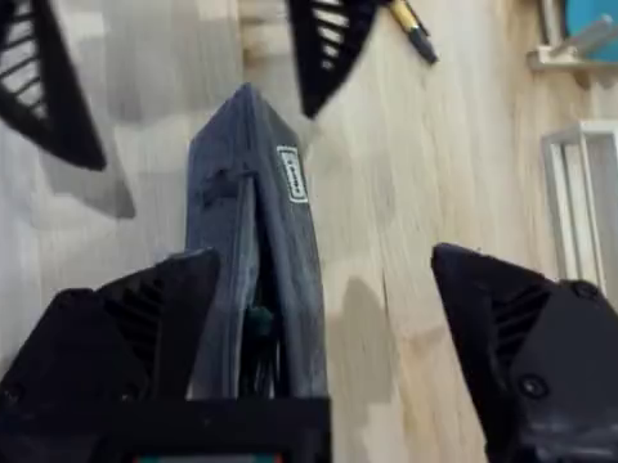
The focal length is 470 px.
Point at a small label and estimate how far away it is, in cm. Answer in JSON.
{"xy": [287, 153], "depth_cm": 28.4}
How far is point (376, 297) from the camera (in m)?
0.351
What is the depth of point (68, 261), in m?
0.296
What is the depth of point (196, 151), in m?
0.300
